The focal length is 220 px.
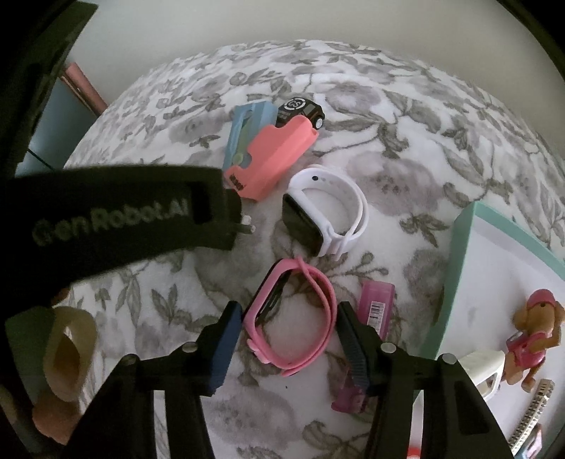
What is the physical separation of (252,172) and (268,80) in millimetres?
179

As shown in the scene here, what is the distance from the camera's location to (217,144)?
0.187 metres

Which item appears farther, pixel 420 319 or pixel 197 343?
pixel 420 319

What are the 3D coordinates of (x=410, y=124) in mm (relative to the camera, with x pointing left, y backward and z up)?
(-115, -153, 116)

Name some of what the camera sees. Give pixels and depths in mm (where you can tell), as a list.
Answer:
- teal-rimmed tray (459,247): 101 mm
- pink barcoded packet (376,307): 111 mm
- blue holder (243,130): 145 mm
- pink watch (292,317): 127 mm
- black toy car (302,109): 151 mm
- white watch (324,211)

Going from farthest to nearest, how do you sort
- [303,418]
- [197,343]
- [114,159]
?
[114,159]
[303,418]
[197,343]

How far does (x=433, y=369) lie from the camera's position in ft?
0.200

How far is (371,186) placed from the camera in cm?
14.4

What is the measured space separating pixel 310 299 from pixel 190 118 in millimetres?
246

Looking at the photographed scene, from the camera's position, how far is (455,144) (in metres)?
0.140

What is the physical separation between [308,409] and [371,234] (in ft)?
0.390

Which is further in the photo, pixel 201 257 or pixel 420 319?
pixel 201 257

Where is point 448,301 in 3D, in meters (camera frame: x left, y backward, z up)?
(-0.086, -0.090, -0.028)

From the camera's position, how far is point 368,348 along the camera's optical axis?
7.6 cm

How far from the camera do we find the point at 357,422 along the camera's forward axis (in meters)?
0.098

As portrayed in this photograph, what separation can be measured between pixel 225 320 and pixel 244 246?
0.200 feet

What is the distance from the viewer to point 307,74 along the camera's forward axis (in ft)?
0.669

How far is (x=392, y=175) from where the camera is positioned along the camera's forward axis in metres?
0.143
